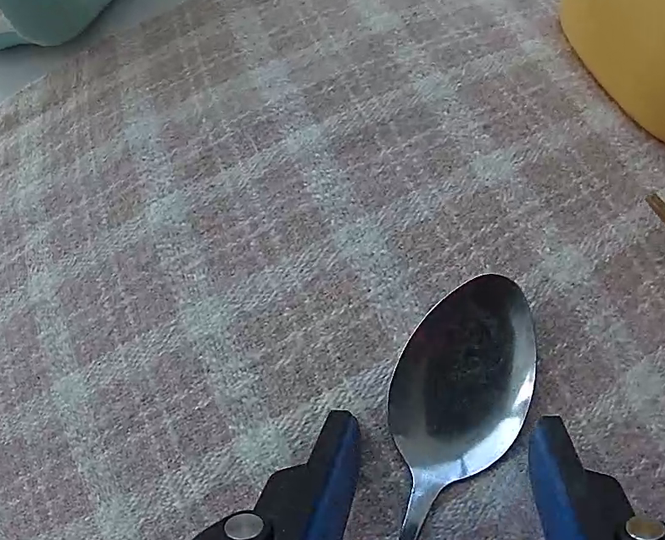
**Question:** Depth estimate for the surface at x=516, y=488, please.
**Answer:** about 114 millimetres

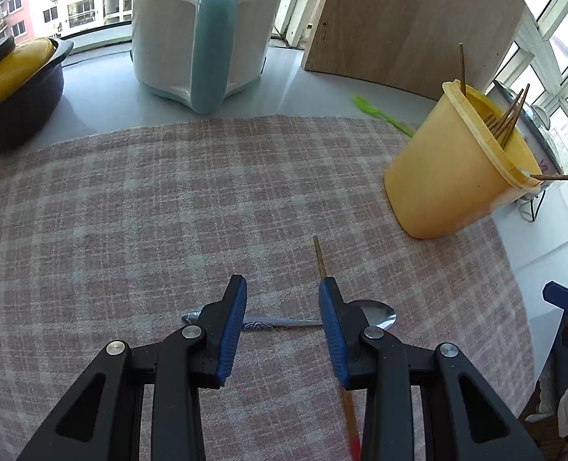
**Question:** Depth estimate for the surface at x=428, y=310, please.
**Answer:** about 222 millimetres

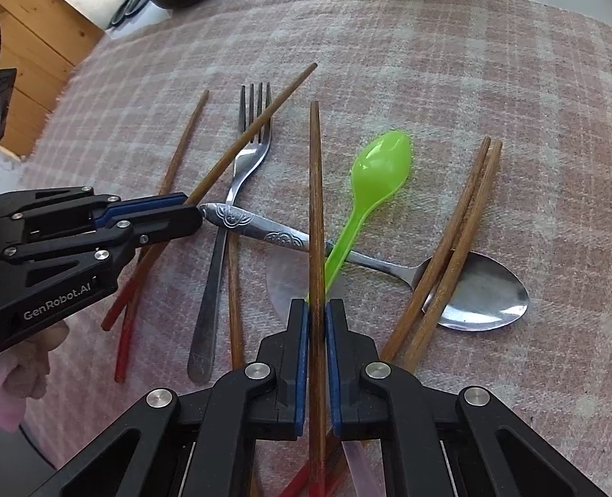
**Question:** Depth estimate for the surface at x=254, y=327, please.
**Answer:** about 157 millimetres

